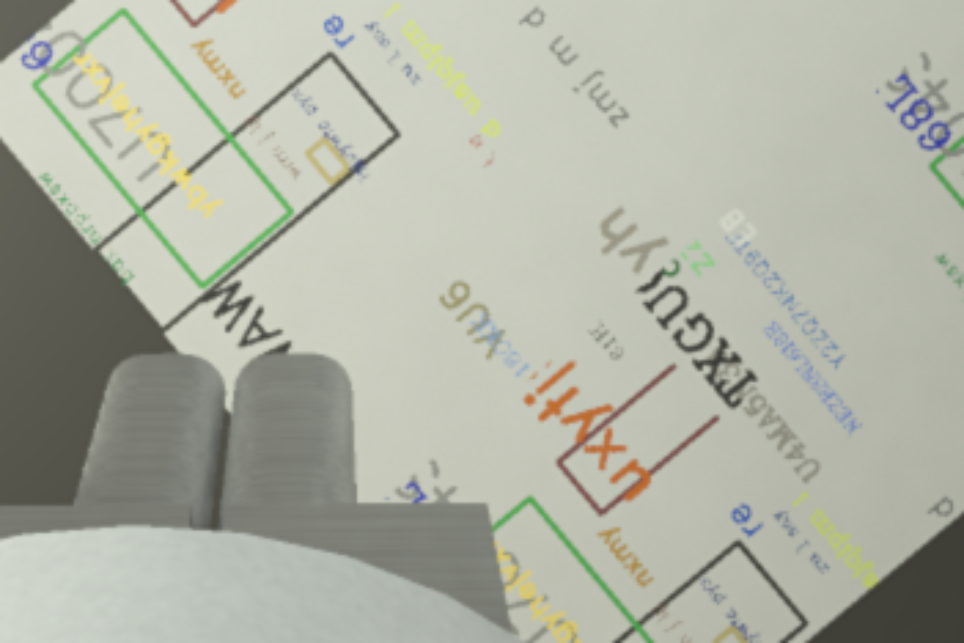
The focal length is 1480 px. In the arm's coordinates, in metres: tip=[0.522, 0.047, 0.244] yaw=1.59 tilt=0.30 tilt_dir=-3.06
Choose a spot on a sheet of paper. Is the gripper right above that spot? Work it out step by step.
Sheet of paper: pixel (709, 48)
Going straight down, the gripper lands at: (292, 234)
Error right in the picture: about 0.092 m
Error up in the picture: about 0.040 m
Picture right, in the arm's axes = (cos(yaw), sin(yaw)) = (cos(1.59), sin(1.59)) = (-0.019, 1.000)
Picture up, in the arm's axes = (-sin(yaw), cos(yaw)) = (-1.000, -0.019)
Move = error right * picture right + error up * picture up = 0.092 * (-0.019, 1.000) + 0.040 * (-1.000, -0.019) = (-0.042, 0.091) m
Target = tip + move = (0.522, 0.047) + (-0.042, 0.091) = (0.480, 0.138) m
Length of the move = sqrt((-0.042)^2 + 0.091^2) = 0.100 m
Lined up (within 0.02 m)? 0.100 >= 0.02, so no
